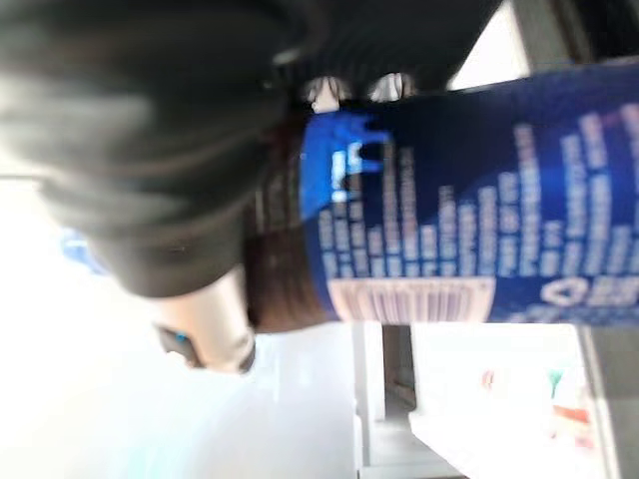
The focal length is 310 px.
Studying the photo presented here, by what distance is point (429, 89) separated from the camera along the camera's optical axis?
0.085 metres

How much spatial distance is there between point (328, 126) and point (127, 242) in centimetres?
5.1

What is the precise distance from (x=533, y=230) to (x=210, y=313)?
0.246 feet

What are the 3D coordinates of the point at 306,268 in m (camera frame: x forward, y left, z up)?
(0.078, 0.000, -0.004)

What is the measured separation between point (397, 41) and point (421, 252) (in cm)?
4.6

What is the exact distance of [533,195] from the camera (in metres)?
0.062

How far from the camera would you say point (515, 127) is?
6.4 cm

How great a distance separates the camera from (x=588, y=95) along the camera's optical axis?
0.062 meters

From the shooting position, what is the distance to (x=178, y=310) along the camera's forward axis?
7.8 centimetres

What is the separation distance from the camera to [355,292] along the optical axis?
79mm

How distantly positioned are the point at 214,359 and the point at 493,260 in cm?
7.8

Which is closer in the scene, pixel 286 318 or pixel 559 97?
pixel 559 97

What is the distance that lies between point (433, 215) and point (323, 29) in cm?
4.3

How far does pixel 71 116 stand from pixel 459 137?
0.230ft

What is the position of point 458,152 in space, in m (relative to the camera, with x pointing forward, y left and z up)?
(0.066, -0.032, 0.021)

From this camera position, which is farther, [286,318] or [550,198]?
[286,318]

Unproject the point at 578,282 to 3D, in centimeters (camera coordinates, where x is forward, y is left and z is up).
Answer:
(6.7, -5.8, -0.6)

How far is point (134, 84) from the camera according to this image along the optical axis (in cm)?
4.4

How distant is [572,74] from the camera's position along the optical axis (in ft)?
0.217

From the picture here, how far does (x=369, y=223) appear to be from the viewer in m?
0.071
